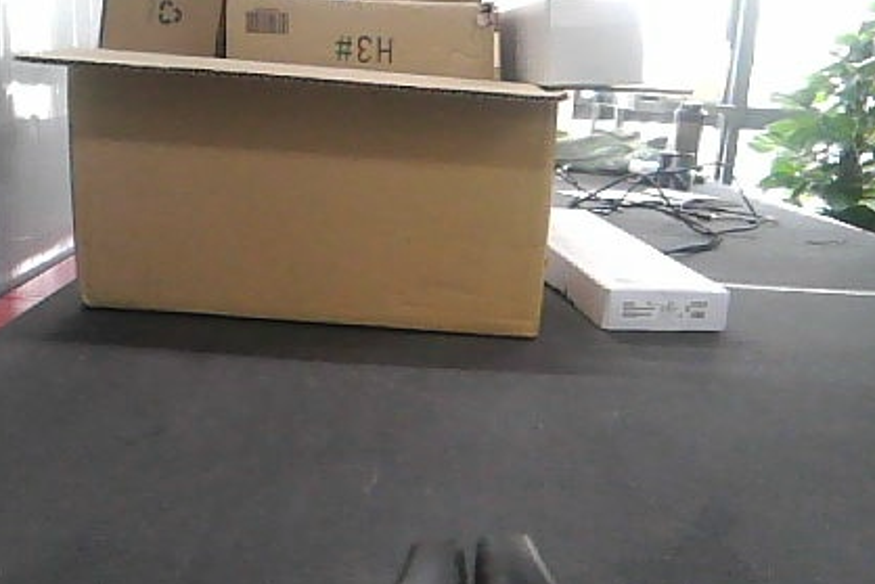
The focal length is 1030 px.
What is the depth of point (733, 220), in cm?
197.2
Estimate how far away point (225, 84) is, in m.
0.913
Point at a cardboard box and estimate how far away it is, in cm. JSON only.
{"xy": [245, 187], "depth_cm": 95.1}
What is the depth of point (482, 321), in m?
1.001
